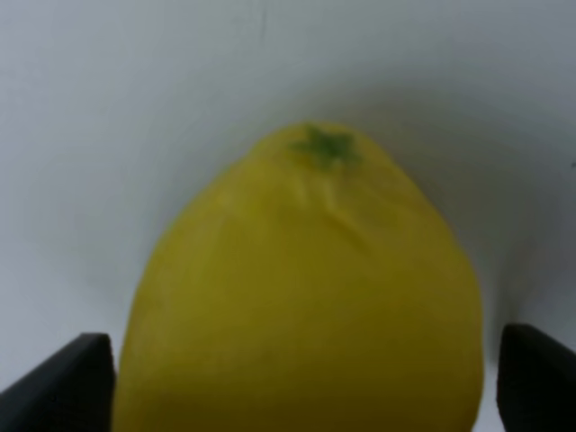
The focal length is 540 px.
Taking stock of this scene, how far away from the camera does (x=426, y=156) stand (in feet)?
0.389

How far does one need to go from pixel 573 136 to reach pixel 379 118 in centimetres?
4.0

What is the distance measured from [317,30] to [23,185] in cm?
7.7

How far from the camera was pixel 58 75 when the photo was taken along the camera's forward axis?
0.118m

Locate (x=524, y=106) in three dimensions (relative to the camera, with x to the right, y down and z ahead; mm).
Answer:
(49, -23, 113)

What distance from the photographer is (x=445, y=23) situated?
10.8cm

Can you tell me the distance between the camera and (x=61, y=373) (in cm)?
9.7

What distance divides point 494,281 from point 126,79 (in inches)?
3.76

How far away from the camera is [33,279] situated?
0.140m

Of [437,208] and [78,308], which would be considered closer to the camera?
[437,208]

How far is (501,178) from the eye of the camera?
119mm

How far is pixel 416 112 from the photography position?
11.5 centimetres

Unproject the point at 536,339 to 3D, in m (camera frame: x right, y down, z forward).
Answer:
(0.049, 0.023, 0.106)

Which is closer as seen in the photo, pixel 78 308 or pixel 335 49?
pixel 335 49

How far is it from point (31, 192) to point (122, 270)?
0.093 ft

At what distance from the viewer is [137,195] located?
0.128m

